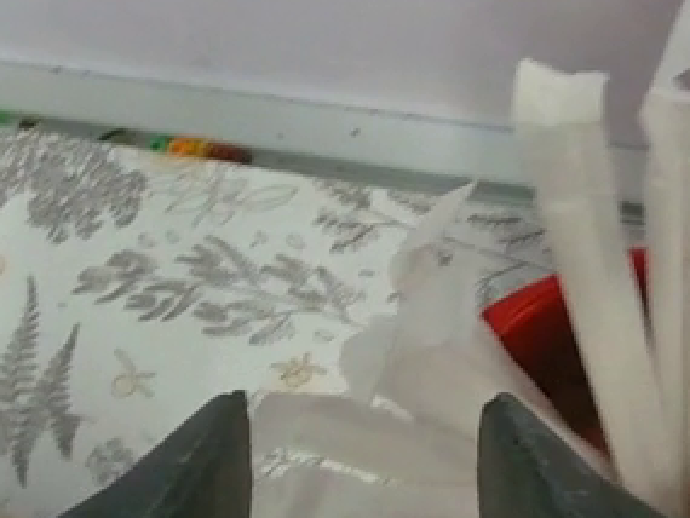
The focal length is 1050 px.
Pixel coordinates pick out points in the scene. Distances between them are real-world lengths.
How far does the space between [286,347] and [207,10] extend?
119mm

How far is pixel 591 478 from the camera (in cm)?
10.8

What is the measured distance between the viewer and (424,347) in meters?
0.171

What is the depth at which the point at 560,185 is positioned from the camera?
0.167 metres

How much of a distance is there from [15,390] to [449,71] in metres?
0.196

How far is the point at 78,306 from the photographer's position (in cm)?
39.5

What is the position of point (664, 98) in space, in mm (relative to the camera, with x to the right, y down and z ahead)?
(47, -24, 154)

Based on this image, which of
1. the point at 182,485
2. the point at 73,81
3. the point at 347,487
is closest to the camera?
the point at 182,485

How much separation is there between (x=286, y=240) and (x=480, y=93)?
3.46 inches

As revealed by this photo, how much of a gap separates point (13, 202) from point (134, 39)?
0.081 meters

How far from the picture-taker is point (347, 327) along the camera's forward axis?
1.223 ft

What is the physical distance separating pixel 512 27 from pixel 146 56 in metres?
0.154

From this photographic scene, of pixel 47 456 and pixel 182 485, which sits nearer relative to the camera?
pixel 182 485

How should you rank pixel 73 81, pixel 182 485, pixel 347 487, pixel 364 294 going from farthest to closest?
pixel 73 81 → pixel 364 294 → pixel 347 487 → pixel 182 485

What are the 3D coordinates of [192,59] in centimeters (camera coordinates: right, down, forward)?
(-5.7, -7.5, 40.0)

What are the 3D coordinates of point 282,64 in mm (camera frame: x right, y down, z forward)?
(-23, -71, 385)

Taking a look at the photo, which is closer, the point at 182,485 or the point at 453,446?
the point at 182,485

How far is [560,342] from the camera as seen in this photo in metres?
0.220

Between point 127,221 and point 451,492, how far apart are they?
246mm

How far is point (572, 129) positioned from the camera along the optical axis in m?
0.161

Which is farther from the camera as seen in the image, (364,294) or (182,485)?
(364,294)

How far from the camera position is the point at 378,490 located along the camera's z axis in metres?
0.176

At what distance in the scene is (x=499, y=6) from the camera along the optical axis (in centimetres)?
30.9
